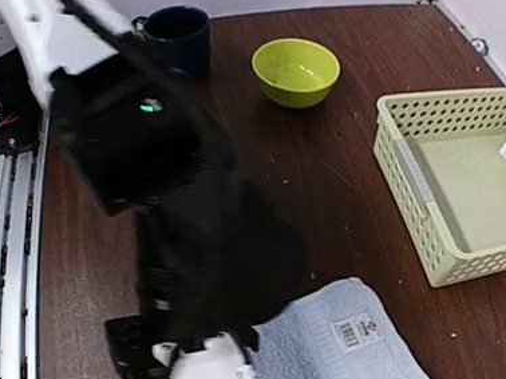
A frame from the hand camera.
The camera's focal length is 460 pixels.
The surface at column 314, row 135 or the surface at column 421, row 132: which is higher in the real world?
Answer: surface at column 421, row 132
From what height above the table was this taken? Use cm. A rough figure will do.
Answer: 41
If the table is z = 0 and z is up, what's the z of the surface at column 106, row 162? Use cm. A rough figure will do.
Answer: 23
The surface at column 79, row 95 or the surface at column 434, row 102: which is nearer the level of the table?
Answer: surface at column 434, row 102
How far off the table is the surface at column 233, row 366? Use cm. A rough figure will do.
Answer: 13
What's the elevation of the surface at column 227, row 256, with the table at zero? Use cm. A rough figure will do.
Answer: 23
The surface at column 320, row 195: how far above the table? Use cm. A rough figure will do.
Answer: 0
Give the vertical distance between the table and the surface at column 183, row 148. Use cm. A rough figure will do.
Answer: 22
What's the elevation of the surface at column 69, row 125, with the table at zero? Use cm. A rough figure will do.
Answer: 25
